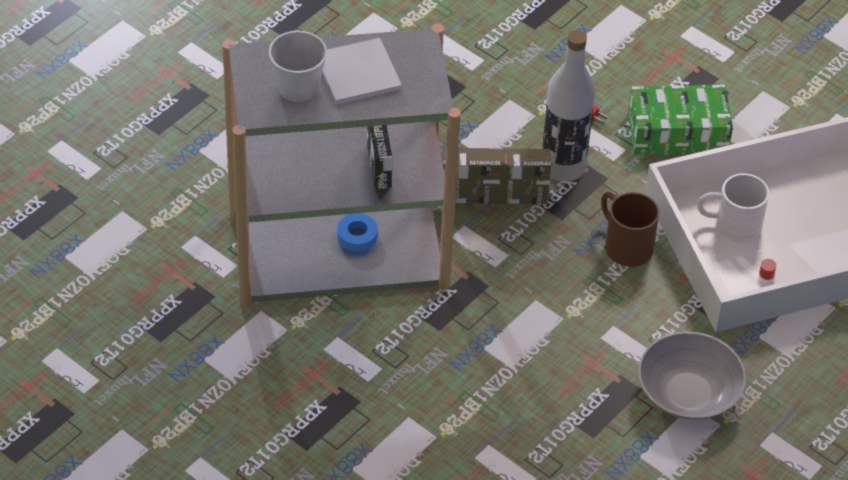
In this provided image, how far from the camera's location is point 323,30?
14.480ft

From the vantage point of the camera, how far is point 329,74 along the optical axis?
3775 millimetres

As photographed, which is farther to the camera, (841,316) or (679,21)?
(679,21)

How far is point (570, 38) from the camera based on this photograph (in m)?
3.997

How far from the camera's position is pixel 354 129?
398.2 cm

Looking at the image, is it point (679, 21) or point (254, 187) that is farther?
point (679, 21)

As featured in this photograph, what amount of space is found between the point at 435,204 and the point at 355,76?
25.6 centimetres

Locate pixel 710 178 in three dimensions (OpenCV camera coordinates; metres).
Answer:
(0.472, -0.101, 4.204)

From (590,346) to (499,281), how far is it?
0.621 feet

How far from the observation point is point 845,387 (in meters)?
3.951

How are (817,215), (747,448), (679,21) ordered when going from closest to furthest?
(747,448), (817,215), (679,21)

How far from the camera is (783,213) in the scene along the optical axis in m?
4.172

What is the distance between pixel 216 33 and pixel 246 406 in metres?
0.799

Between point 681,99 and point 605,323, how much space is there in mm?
454

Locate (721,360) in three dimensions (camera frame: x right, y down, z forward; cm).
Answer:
(46.0, 18.6, 394.6)

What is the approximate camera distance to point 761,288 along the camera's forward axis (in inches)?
156.53

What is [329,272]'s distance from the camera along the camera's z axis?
4.047 m
